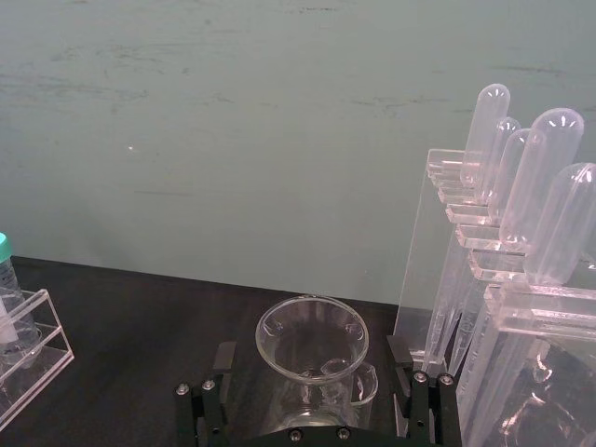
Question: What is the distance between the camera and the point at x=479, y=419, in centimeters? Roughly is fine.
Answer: approx. 16 centimeters

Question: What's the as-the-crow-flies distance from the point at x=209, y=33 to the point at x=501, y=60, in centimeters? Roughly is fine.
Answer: approx. 41 centimeters

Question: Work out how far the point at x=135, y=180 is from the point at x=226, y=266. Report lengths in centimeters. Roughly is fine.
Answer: approx. 25 centimeters

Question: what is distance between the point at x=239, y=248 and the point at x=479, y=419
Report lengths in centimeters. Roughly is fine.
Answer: approx. 61 centimeters

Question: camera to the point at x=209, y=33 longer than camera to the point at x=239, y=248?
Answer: no

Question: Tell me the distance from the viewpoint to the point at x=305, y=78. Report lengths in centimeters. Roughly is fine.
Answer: approx. 55 centimeters

